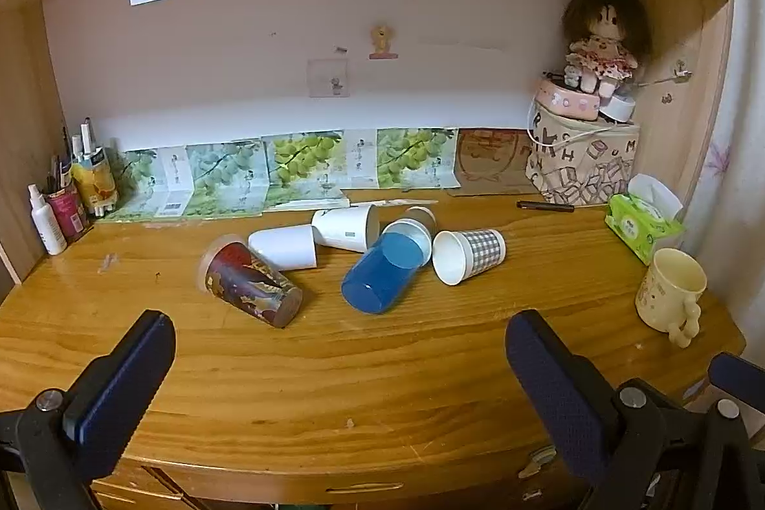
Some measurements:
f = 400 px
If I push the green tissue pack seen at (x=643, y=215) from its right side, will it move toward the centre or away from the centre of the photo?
toward the centre
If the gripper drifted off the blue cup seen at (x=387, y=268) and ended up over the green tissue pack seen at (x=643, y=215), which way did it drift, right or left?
right
